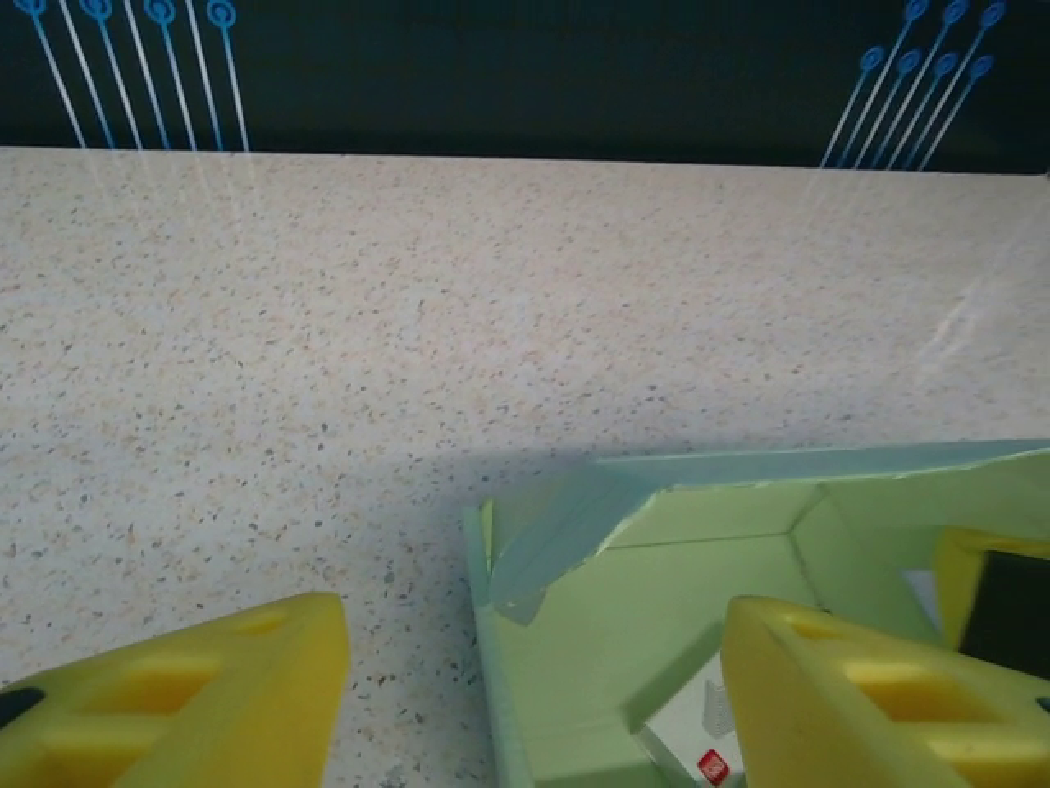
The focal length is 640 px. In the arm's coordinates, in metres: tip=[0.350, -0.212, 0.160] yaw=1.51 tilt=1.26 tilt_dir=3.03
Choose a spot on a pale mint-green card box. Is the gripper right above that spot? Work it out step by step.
Pale mint-green card box: at (657, 560)
Where the gripper would land: below the image
Offset right in the image ≈ 0.075 m
Offset up in the image ≈ 0.102 m
Image right, in the arm's axes = (cos(yaw), sin(yaw)) = (cos(1.51), sin(1.51)) = (0.061, 0.998)
Image up, in the arm's axes = (-sin(yaw), cos(yaw)) = (-0.998, 0.061)
Move = offset right * image right + offset up * image up = 0.075 * (0.061, 0.998) + 0.102 * (-0.998, 0.061) = (-0.097, 0.081) m
Target = tip + move = (0.350, -0.212) + (-0.097, 0.081) = (0.253, -0.131) m
Length of the move = sqrt((-0.097)^2 + 0.081^2) = 0.126 m
Lined up (within 0.02 m)? 0.126 >= 0.02, so no
